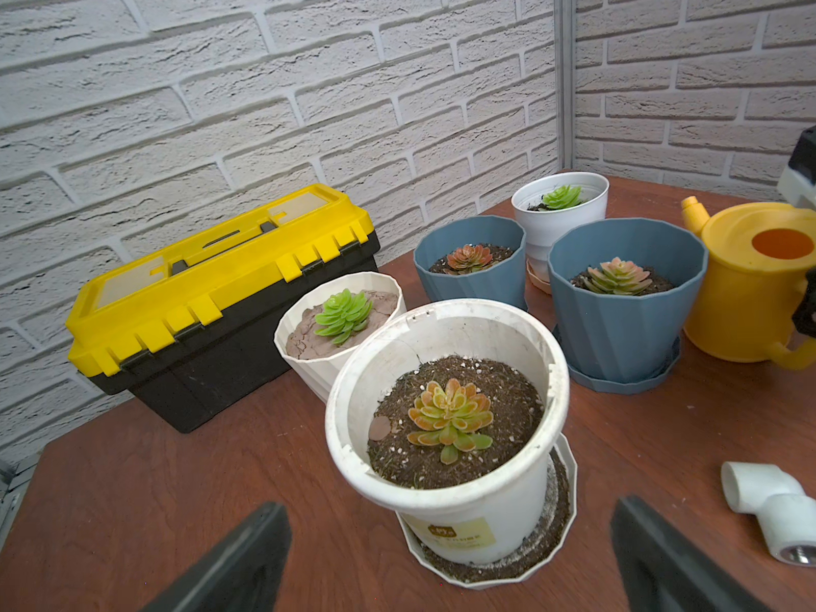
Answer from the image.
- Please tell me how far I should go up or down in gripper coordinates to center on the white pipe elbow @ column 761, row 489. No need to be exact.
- 13 cm down
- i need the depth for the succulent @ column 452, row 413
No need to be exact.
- around 24 cm
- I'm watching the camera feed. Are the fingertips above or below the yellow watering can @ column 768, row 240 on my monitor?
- below
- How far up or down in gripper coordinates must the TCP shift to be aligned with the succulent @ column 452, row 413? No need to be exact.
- 8 cm down
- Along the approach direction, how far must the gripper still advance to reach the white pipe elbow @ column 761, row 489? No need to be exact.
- around 10 cm
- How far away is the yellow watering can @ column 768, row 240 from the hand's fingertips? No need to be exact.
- around 37 cm
